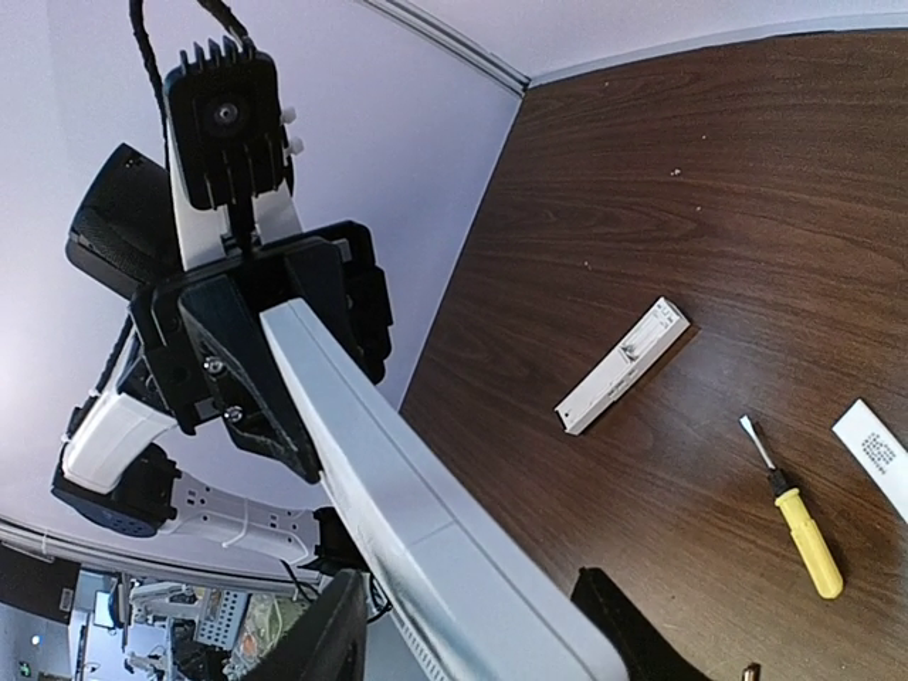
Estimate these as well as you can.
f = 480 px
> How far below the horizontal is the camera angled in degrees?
Roughly 32 deg.
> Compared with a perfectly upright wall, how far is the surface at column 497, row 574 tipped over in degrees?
Roughly 38 deg.
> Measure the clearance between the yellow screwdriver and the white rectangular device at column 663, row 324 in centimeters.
Roughly 12cm.
